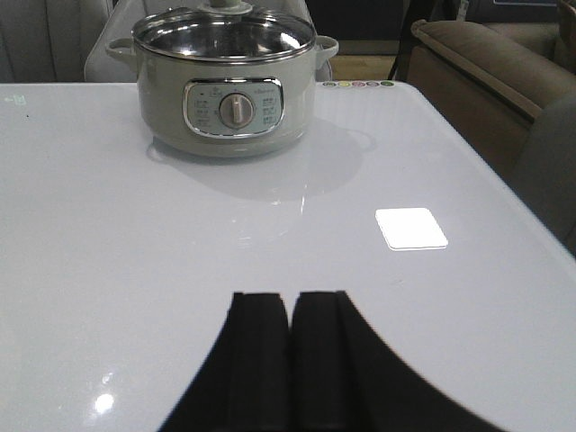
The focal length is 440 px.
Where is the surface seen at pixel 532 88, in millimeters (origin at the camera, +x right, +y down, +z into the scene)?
(599, -284, 1084)

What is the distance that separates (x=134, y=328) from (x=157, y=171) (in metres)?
0.252

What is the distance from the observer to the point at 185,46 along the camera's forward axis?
0.563 m

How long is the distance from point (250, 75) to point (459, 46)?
1105 mm

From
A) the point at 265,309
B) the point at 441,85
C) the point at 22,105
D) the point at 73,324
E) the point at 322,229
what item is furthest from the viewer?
the point at 441,85

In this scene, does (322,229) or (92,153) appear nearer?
(322,229)

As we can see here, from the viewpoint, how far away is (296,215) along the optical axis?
1.665 feet

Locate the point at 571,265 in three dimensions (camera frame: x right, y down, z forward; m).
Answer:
(0.294, 0.062, 0.460)

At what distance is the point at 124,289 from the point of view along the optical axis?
0.405 metres

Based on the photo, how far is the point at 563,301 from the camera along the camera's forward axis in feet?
1.373

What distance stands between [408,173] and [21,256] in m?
0.460

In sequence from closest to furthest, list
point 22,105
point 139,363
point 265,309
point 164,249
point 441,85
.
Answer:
point 265,309, point 139,363, point 164,249, point 22,105, point 441,85

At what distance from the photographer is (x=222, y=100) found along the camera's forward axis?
0.515 m

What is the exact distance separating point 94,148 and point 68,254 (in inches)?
8.49

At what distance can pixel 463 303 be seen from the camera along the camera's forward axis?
412 mm

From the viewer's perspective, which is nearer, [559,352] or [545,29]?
[559,352]

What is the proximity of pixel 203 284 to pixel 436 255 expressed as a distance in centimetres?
24.0

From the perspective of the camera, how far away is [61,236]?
0.463 meters

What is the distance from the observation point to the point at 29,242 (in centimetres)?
45.3

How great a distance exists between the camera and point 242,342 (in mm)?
93

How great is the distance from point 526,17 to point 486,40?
17.56 inches

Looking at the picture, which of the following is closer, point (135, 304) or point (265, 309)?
point (265, 309)

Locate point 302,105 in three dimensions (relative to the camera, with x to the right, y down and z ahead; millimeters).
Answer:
(23, -132, 587)
